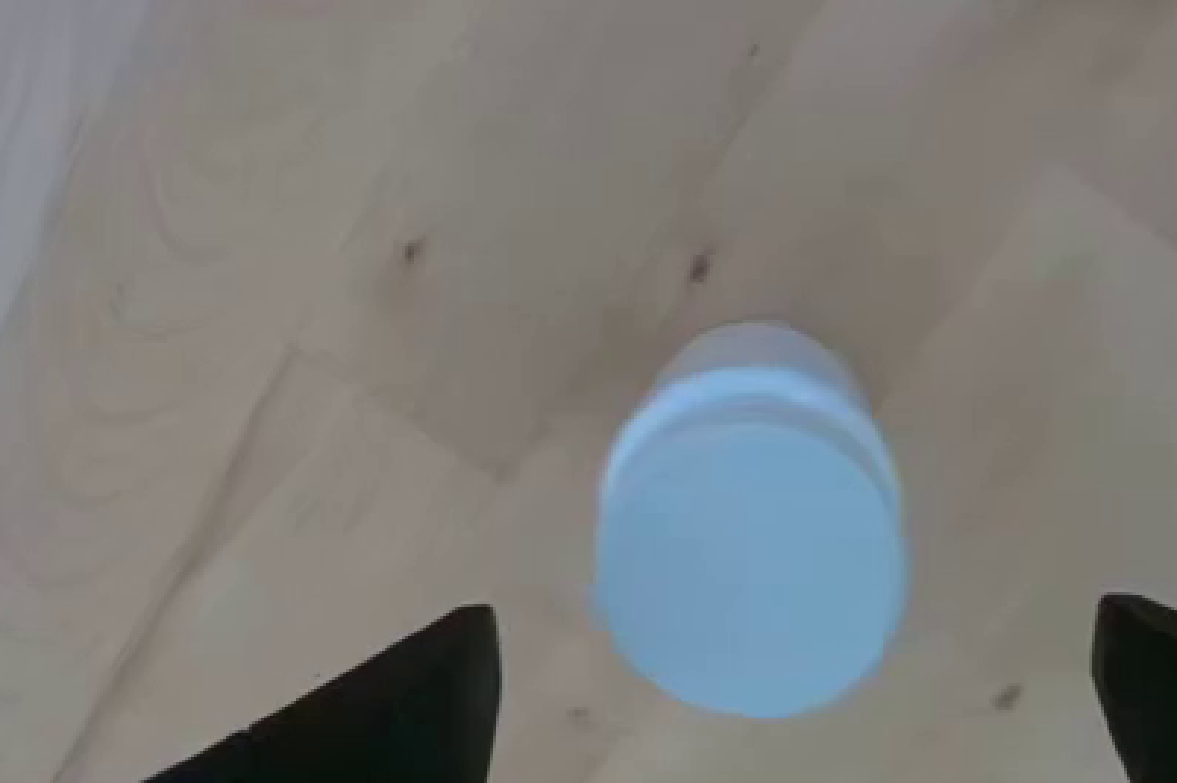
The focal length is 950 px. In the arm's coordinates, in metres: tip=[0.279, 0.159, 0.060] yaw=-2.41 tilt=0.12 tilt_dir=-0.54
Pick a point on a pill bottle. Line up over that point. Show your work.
Pill bottle: pixel (749, 526)
Going straight down, the gripper lands at: (792, 630)
Offset right in the image ~ -0.005 m
Offset up in the image ~ 0.012 m
Image right, in the arm's axes = (cos(yaw), sin(yaw)) = (cos(-2.41), sin(-2.41)) = (-0.744, -0.668)
Image up, in the arm's axes = (-sin(yaw), cos(yaw)) = (0.668, -0.744)
Move = offset right * image right + offset up * image up = -0.005 * (-0.744, -0.668) + 0.012 * (0.668, -0.744) = (0.012, -0.006) m
Target = tip + move = (0.279, 0.159) + (0.012, -0.006) = (0.291, 0.153) m
Length of the move = sqrt(0.012**2 + (-0.006)**2) = 0.013 m
Lined up before the move (within 0.02 m)? 0.013 < 0.02, so yes
